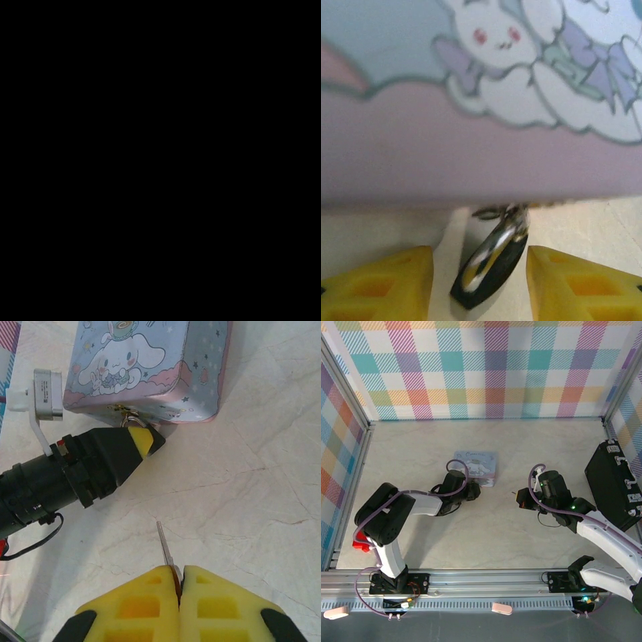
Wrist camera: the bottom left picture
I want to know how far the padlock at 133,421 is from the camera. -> 29 centimeters
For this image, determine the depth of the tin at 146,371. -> 23 centimeters
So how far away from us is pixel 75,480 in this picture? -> 24 centimeters
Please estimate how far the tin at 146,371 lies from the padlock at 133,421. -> 7 centimeters
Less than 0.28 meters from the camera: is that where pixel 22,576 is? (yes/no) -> no
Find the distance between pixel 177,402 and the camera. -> 23 centimeters
